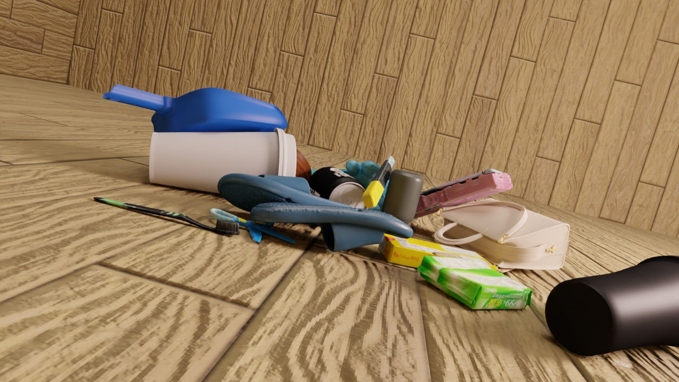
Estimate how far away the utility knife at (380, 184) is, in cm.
85.5
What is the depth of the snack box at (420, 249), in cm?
68.8
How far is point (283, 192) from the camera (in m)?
0.685
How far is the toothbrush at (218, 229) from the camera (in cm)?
59.4
